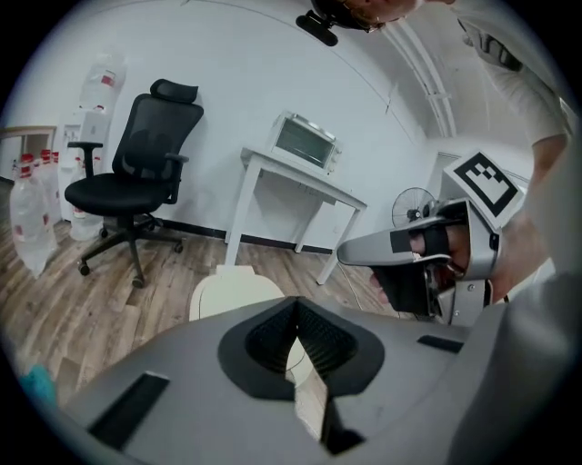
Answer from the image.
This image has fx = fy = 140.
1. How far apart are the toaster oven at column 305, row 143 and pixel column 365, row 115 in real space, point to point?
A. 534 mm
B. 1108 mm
B
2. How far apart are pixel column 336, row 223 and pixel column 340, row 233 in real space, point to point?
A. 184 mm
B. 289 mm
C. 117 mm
A
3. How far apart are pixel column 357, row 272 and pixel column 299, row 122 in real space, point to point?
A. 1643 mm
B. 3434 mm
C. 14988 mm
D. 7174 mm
A
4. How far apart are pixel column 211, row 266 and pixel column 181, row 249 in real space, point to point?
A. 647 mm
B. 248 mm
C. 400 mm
B
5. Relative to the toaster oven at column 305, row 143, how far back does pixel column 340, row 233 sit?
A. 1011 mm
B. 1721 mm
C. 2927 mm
A
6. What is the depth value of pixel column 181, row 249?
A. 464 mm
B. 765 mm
B
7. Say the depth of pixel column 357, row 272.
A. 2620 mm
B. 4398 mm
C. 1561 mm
C
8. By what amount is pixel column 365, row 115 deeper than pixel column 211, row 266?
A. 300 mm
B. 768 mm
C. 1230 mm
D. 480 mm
A
